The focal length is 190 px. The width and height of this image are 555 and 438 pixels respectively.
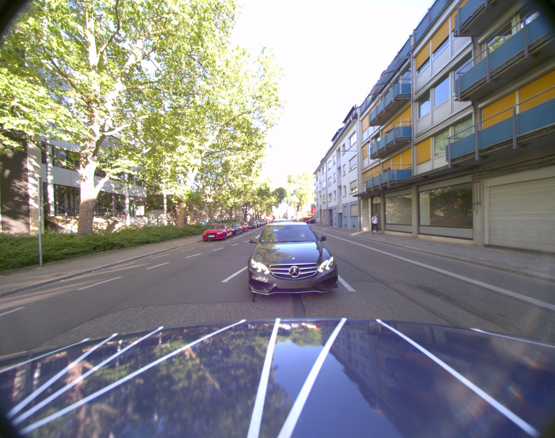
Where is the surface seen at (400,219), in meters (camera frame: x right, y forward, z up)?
(10.22, 16.30, 0.14)

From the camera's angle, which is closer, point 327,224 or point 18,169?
point 18,169

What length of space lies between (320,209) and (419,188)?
31432 mm

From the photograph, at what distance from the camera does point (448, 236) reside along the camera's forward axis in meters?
10.2

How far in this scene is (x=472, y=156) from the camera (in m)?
7.38

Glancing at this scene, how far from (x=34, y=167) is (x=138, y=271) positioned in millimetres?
14259

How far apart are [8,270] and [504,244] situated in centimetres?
1765

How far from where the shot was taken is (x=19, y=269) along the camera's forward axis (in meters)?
6.49

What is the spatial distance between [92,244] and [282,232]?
32.4 ft

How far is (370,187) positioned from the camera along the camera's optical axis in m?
15.6

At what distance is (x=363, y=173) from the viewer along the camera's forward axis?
1994cm

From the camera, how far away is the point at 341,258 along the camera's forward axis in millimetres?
8154

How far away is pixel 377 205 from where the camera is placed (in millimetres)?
17623

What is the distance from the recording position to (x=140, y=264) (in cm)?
836

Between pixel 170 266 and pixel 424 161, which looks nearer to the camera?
pixel 170 266

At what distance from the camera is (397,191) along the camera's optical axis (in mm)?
14440

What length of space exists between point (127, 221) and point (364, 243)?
25111mm

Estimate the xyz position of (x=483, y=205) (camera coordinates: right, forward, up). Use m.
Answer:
(8.77, 8.34, 0.69)

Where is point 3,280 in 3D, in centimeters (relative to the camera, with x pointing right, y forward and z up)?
(-841, 595, -181)

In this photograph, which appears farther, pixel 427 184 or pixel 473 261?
pixel 427 184

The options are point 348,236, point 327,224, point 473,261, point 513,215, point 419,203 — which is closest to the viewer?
point 473,261

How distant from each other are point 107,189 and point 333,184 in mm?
31308

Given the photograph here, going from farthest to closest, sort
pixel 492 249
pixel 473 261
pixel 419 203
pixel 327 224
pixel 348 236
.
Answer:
pixel 327 224 → pixel 348 236 → pixel 419 203 → pixel 492 249 → pixel 473 261
